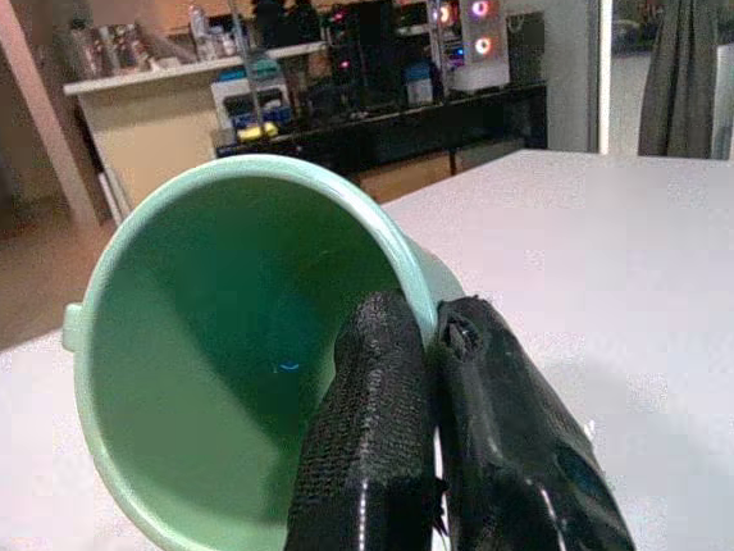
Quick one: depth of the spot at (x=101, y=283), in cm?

Its depth is about 11.1 centimeters.

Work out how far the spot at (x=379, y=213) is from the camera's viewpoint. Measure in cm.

Around 9.7 centimeters.

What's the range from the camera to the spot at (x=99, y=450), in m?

Roughly 0.109 meters.

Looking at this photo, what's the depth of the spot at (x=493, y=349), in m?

Approximately 0.073 meters.

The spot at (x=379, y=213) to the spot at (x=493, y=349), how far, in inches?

Estimated: 1.4 inches.

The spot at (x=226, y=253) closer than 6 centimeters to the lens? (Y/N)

N

